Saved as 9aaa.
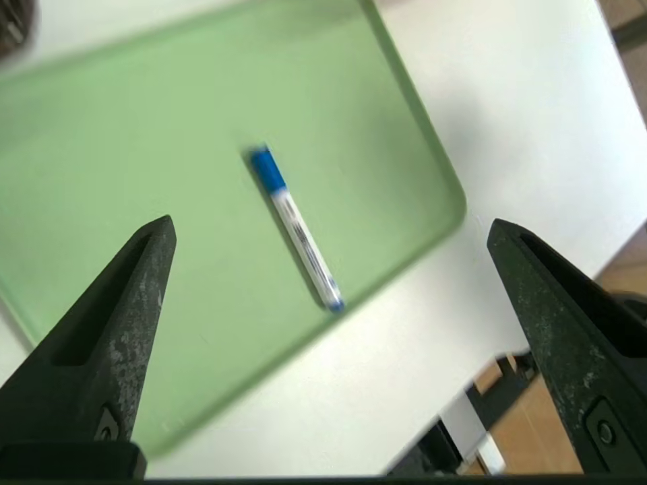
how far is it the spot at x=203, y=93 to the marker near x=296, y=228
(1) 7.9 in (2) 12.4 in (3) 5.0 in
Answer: (3)
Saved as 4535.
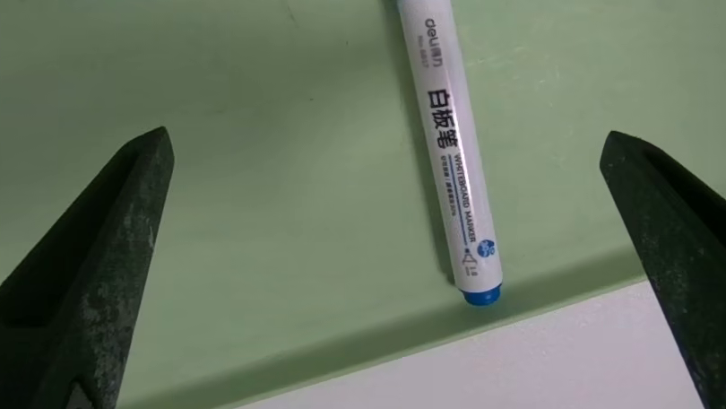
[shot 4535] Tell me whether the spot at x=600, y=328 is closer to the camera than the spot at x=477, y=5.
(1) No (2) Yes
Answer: (1)
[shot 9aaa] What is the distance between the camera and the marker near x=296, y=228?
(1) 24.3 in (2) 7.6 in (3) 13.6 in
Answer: (3)
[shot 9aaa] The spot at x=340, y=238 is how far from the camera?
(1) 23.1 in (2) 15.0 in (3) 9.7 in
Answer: (2)
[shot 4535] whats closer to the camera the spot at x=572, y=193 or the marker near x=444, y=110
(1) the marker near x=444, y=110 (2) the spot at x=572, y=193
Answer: (1)
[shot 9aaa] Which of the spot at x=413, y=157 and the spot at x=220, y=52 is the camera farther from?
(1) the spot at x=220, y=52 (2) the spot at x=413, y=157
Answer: (2)
